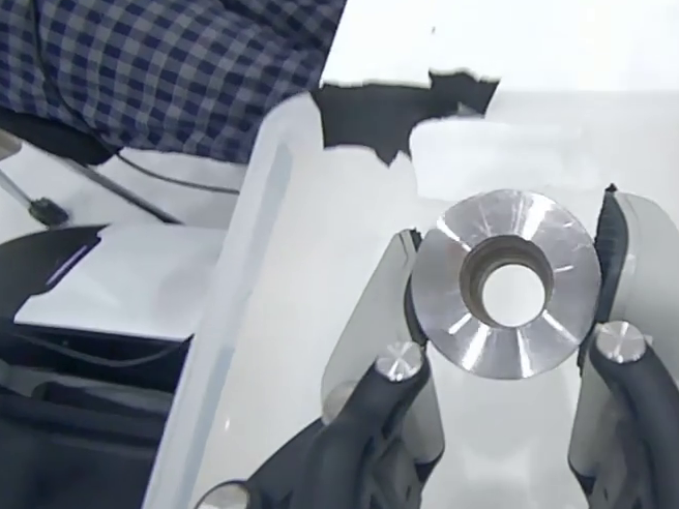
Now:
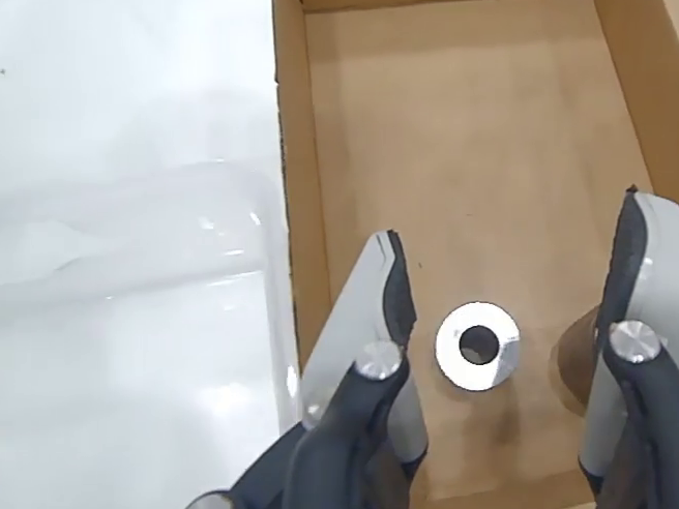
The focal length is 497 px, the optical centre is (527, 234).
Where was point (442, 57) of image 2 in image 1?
out of view
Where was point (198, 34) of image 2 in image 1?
[621, 22]
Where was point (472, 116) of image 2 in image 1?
out of view
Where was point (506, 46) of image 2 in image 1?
out of view
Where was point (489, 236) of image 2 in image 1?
out of view
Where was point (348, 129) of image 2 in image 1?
out of view
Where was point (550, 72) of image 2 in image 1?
out of view
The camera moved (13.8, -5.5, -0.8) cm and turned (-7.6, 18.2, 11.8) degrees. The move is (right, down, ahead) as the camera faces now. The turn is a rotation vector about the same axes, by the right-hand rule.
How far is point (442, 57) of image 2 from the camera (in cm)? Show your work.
Match in image 1: out of view, so can't triangulate
Estimated depth: about 32.5 cm
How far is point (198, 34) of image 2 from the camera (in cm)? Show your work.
Match in image 1: (621, 22)
Lens distortion: too large to triangulate
Estimated depth: about 31.1 cm
